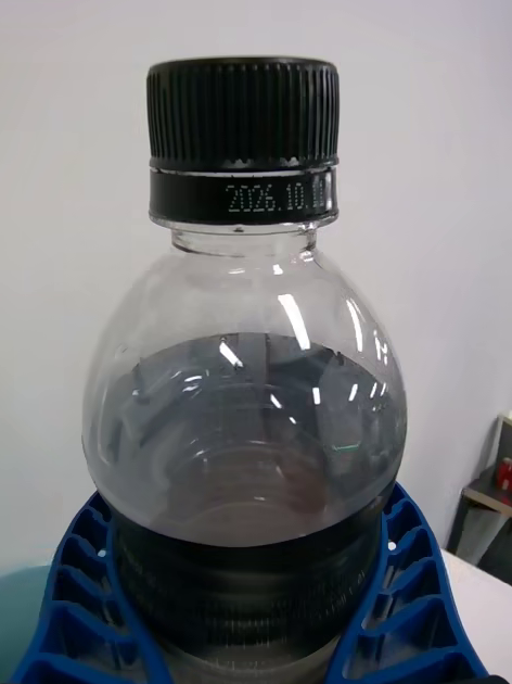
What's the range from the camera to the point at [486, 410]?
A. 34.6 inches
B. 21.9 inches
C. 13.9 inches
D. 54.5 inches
D.

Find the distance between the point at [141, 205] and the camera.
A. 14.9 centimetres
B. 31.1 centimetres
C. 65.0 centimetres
B.

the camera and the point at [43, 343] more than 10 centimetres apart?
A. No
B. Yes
B.

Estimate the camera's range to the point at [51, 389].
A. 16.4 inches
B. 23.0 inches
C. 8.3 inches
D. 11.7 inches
D.

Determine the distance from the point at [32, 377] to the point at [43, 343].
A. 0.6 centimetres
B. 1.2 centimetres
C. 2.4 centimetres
C.

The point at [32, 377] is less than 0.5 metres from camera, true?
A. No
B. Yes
B.

